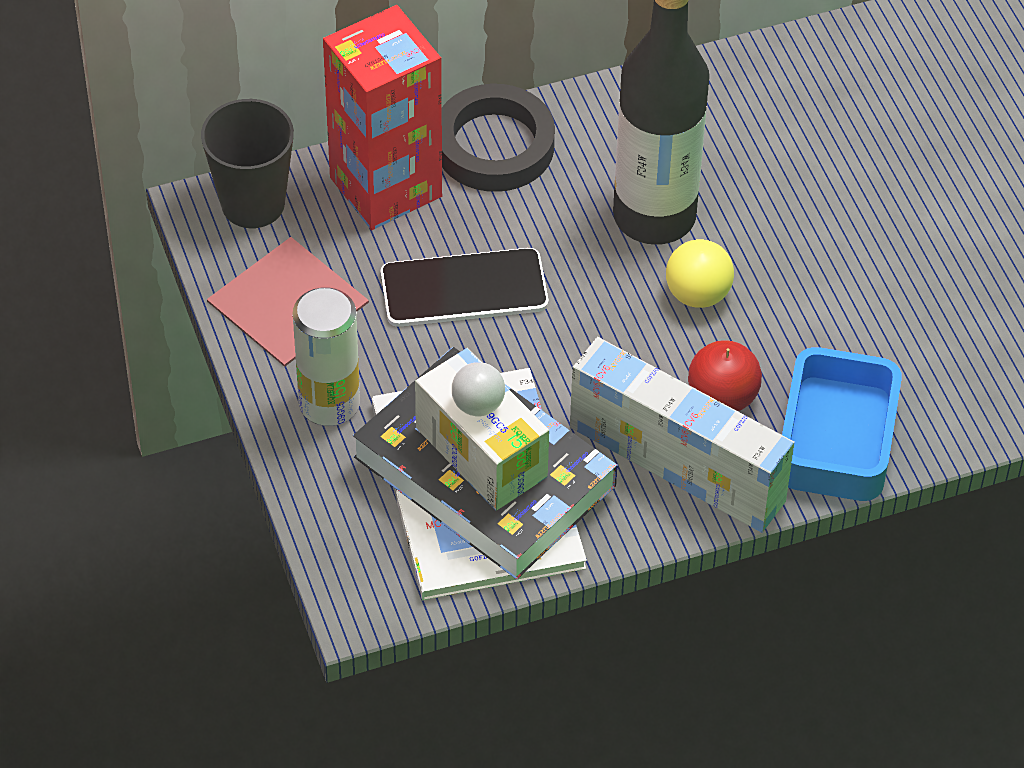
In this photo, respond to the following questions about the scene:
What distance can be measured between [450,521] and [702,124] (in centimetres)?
41.8

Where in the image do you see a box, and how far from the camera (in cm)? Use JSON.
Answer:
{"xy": [384, 116], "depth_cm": 276.4}

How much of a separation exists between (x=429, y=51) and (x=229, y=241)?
10.56 inches

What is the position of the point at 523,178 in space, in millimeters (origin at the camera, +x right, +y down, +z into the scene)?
(10, -187, 2901)

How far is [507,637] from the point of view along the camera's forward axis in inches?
133.35

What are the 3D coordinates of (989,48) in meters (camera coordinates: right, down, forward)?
(0.452, -0.318, 3.018)

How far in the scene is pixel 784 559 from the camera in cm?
345.0

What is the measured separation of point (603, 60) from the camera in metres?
3.260

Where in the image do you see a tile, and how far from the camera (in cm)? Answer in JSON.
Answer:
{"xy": [276, 295], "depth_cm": 282.7}

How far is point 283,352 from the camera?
279.0cm

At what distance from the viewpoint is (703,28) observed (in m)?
3.276

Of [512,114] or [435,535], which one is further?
[512,114]

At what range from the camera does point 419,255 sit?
9.386 ft

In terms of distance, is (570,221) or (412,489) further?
(570,221)

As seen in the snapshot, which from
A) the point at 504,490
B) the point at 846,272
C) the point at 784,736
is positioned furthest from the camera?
the point at 784,736

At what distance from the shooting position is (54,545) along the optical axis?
344.9 centimetres

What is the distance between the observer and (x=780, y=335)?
110.73 inches

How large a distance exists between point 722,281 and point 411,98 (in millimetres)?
315

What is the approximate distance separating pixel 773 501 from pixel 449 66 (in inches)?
28.32
